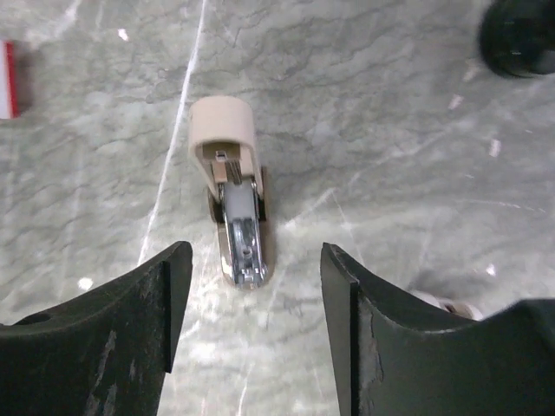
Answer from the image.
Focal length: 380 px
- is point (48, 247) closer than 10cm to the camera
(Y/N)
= N
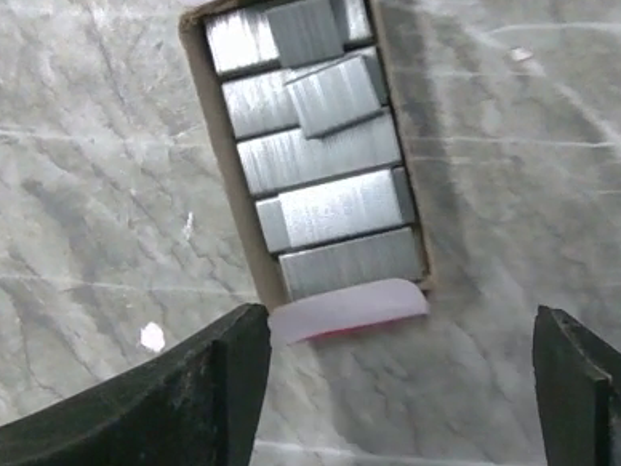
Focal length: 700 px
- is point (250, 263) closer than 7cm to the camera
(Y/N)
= N
